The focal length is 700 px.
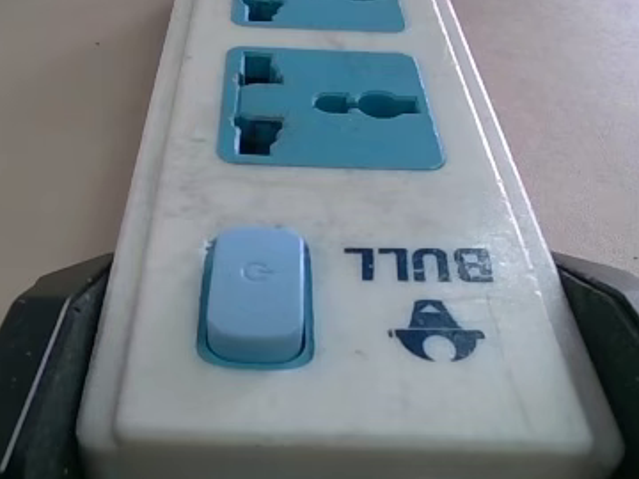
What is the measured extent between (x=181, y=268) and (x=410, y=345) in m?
0.03

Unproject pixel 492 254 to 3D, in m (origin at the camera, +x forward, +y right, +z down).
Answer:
(0.089, 0.021, 0.002)

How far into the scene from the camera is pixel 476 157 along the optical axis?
0.10m

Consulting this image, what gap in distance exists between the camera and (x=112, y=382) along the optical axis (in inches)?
2.84

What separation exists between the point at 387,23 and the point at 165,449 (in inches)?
3.61

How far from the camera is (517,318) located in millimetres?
82

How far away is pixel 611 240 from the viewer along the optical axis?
13.8 cm

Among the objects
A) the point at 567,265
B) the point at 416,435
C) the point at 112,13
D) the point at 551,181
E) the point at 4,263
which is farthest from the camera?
the point at 112,13

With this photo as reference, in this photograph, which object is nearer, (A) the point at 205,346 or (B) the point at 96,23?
(A) the point at 205,346

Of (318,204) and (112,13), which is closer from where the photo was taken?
(318,204)

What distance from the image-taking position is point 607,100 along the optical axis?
0.17m

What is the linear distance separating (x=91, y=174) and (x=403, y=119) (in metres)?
0.07

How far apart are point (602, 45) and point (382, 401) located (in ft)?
0.50

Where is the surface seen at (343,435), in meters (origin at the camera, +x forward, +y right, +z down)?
(0.070, 0.002, 0.019)

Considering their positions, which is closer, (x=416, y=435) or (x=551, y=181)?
(x=416, y=435)

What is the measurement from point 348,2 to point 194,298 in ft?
0.27

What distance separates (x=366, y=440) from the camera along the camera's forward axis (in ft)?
0.23

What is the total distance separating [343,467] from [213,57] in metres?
0.07

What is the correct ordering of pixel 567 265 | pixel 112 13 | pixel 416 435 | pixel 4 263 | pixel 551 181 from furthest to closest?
pixel 112 13
pixel 551 181
pixel 4 263
pixel 567 265
pixel 416 435

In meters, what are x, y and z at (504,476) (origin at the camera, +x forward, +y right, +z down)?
(0.073, 0.019, 0.024)

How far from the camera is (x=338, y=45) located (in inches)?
4.87

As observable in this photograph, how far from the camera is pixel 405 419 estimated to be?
2.81 inches

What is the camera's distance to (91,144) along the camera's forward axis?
0.15 m
